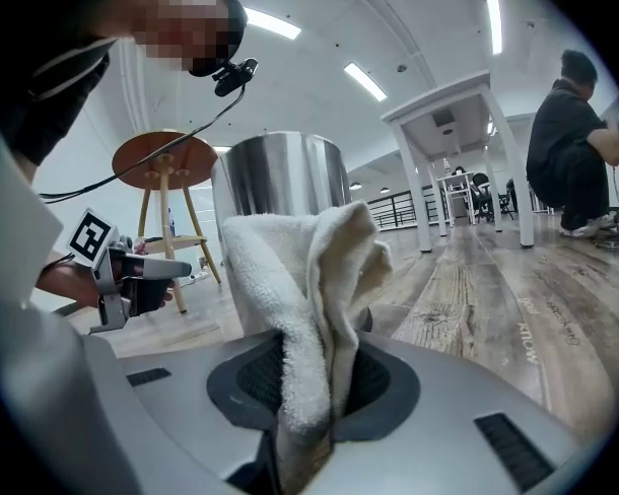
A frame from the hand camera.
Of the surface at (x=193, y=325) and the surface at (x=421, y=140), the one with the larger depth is the surface at (x=421, y=140).
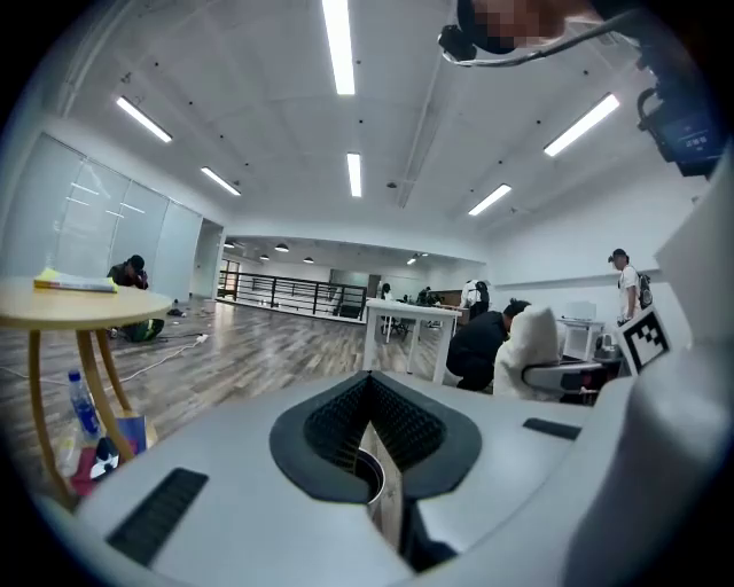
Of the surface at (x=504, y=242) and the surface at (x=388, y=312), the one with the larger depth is the surface at (x=504, y=242).
